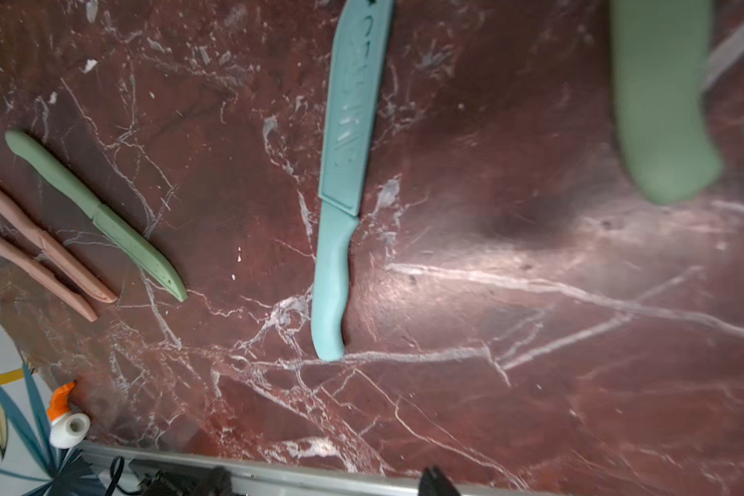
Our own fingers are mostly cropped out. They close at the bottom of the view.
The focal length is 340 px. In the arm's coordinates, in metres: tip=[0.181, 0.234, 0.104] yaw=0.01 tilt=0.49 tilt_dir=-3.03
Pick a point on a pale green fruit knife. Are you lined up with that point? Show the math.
Pale green fruit knife: at (366, 15)
Spot straight below the gripper: (417, 308)
Error right in the picture ≈ -0.030 m
Error up in the picture ≈ 0.109 m
Picture right, in the arm's axes = (cos(yaw), sin(yaw)) = (cos(0.01), sin(0.01)) = (1.000, 0.010)
Picture up, in the arm's axes = (-sin(yaw), cos(yaw)) = (-0.010, 1.000)
Move = error right × picture right + error up × picture up = -0.030 × (1.000, 0.010) + 0.109 × (-0.010, 1.000) = (-0.031, 0.109) m
Goal = tip + move = (0.181, 0.234) + (-0.031, 0.109) = (0.150, 0.343) m
Distance to move = √((-0.031)² + 0.109²) = 0.113 m
Lined up (within 0.02 m)? 0.113 ≥ 0.02, so no
